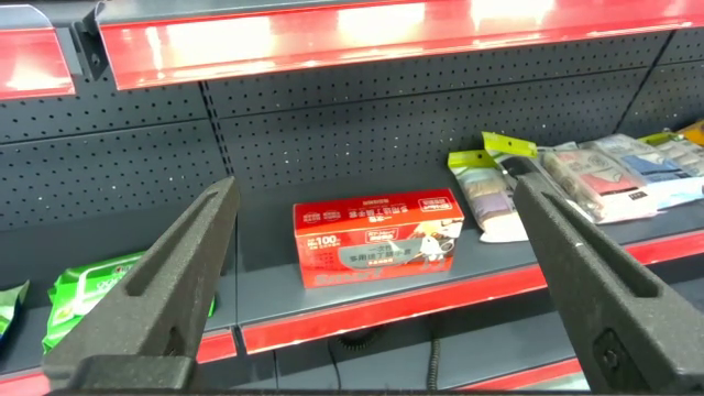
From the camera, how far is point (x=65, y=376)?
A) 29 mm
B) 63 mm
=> B) 63 mm
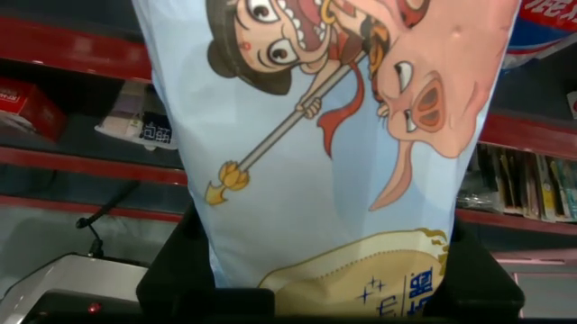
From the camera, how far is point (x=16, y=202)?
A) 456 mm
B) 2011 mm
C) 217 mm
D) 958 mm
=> D) 958 mm
